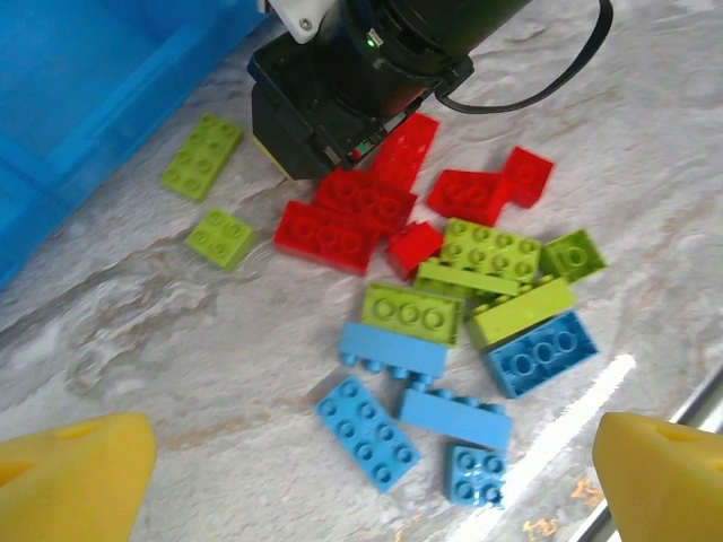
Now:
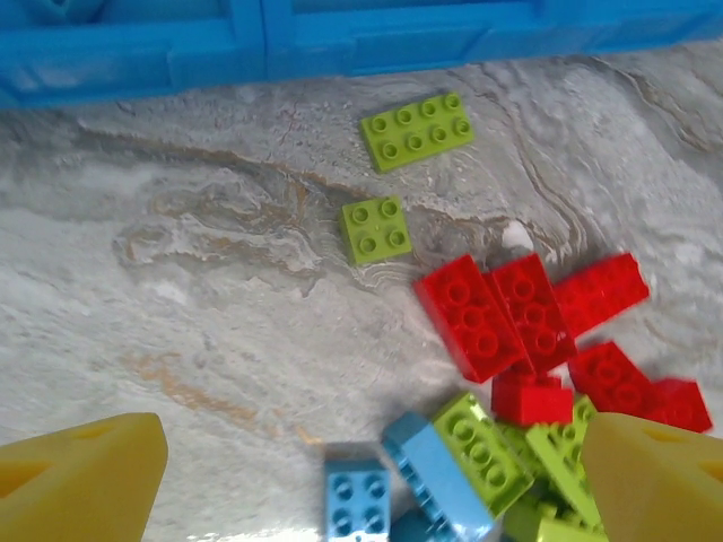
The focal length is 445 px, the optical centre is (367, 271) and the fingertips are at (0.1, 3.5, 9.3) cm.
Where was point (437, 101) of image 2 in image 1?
[198, 128]
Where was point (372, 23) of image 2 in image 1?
[95, 121]
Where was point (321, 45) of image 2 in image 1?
[76, 160]
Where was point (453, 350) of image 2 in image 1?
[338, 266]
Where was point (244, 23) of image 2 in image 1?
[15, 188]
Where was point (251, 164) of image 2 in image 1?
[114, 267]
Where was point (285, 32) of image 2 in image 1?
[46, 172]
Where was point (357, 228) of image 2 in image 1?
[205, 245]
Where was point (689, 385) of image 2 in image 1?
[515, 153]
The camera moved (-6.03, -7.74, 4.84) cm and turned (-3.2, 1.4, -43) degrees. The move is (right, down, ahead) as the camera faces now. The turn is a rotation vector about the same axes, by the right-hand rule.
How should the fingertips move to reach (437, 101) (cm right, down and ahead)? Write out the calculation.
In image 1: (198, 128)
Lens distortion: small
Corrected for the turn = (198, 128) rotated by (3.2, -1.4, 43) degrees = (339, 17)
Disparity in x = 339 − 437 = -98 px
Pixels from centre = 339 − 367 = -28 px
Depth = (focal length × move right − pixels from centre × move ahead) ÷ disparity = (445 × (-6.03) − (-28) × 4.84) ÷ (-98) = (-2683.35 − (-135.52)) ÷ (-98) = -2547.83 ÷ (-98) = 26.0 cm
Right of the camera = (x − centre x) × depth ÷ focal length = (437 − 367) × 26.0 ÷ 445 = 4.1 cm
Down from the camera = (y − centre y) × depth ÷ focal length = (101 − 271) × 26.0 ÷ 445 = -9.9 cm
Offset = (right, down, depth) − fingertips = (4.1, -9.9, 26.0) − (0.1, 3.5, 9.3) = (4.0, -13.4, 16.7) cm
Between the fingers? no
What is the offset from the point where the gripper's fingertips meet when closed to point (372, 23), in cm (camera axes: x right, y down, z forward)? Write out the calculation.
In image 1: (95, 121)
Lens distortion: small
Corrected for the turn = (95, 121) rotated by (3.2, -1.4, 43) degrees = (265, -64)
Disparity in x = 265 − 372 = -107 px
Pixels from centre = 265 − 367 = -102 px
Depth = (focal length × move right − pixels from centre × move ahead) ÷ disparity = (445 × (-6.03) − (-102) × 4.84) ÷ (-107) = (-2683.35 − (-493.68)) ÷ (-107) = -2189.67 ÷ (-107) = 20.5 cm
Right of the camera ≈ 0.2 cm
Down from the camera ≈ -11.6 cm
Offset = (right, down, depth) − fingertips = (0.2, -11.6, 20.5) − (0.1, 3.5, 9.3) = (0.1, -15.1, 11.2) cm
Between the fingers? no
